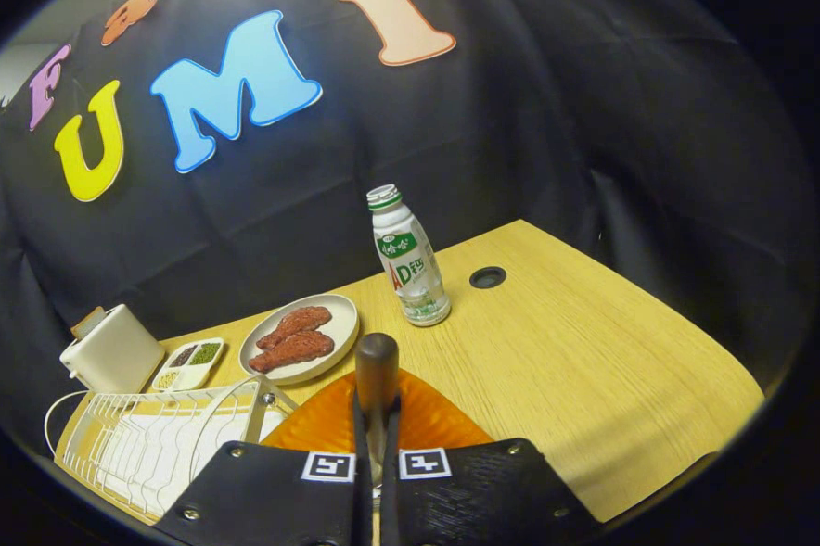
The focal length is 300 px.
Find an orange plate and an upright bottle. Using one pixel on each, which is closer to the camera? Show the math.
Orange plate: at (322, 420), depth ≈ 9.3 cm
Upright bottle: at (410, 258), depth ≈ 32.4 cm
Depths: 9.3 < 32.4
Closer to the camera: orange plate
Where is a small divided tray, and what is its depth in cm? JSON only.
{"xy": [189, 364], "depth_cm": 43.4}
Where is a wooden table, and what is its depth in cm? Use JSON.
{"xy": [591, 369], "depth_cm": 20.2}
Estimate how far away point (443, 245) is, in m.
0.596
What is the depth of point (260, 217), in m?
0.561
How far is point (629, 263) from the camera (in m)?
0.518
